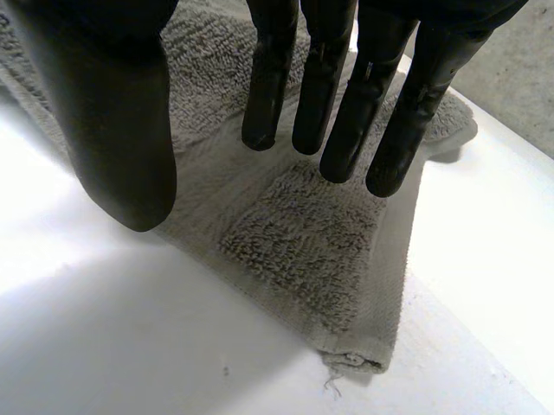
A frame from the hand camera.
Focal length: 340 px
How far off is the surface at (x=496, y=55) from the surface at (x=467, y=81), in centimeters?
roughly 5.4 centimeters
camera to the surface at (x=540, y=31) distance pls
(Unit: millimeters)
roughly 513 millimeters
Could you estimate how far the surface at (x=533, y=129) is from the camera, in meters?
roughly 0.542 meters
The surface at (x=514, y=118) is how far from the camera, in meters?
roughly 0.557 meters
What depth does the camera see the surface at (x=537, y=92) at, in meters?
roughly 0.530 meters
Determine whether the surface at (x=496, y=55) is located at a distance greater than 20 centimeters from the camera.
yes
